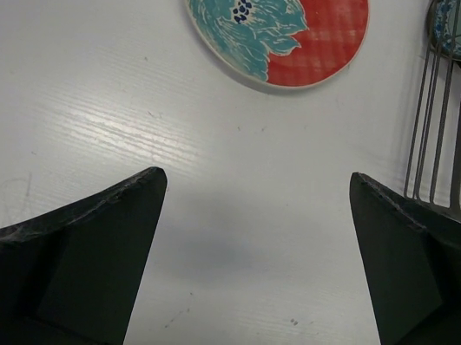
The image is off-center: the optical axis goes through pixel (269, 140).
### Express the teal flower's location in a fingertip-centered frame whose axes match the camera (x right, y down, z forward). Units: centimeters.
-1.8, -15.2, 21.4

